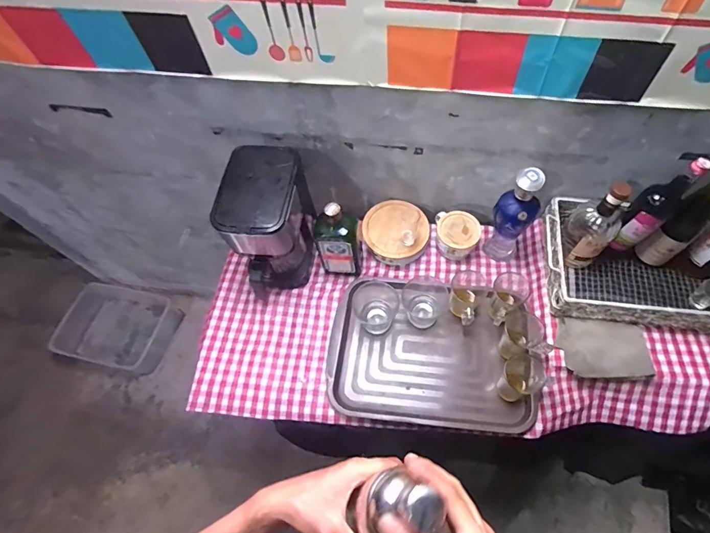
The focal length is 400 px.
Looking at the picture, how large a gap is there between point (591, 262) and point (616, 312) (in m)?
0.126

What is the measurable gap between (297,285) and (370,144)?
0.345m

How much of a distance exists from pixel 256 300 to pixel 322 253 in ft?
0.648

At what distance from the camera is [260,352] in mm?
865

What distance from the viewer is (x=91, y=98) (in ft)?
2.760

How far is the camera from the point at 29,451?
1.532 meters

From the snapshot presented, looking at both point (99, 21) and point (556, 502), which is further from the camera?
point (556, 502)

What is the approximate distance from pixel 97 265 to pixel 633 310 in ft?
5.874

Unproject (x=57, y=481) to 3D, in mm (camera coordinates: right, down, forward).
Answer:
(-1013, 738, 1492)

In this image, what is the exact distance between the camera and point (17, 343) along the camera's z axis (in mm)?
1657

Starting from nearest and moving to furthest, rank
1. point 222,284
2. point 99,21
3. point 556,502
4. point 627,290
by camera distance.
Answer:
point 99,21 → point 627,290 → point 222,284 → point 556,502

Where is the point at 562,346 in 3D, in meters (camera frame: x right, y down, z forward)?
(0.421, 0.162, 0.768)

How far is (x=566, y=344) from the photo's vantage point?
76.4 cm

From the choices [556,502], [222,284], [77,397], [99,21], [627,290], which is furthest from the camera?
[77,397]

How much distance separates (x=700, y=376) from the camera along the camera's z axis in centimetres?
70.0

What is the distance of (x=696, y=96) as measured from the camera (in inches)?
23.25

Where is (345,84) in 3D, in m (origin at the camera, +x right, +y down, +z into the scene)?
(-0.013, -0.318, 0.706)

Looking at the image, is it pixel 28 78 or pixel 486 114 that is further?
pixel 28 78

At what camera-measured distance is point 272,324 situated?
88.6 cm

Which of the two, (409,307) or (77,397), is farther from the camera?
(77,397)

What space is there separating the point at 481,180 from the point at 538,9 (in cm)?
35.3

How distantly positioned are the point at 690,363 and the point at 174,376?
61.72 inches

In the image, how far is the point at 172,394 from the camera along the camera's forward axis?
5.014 feet
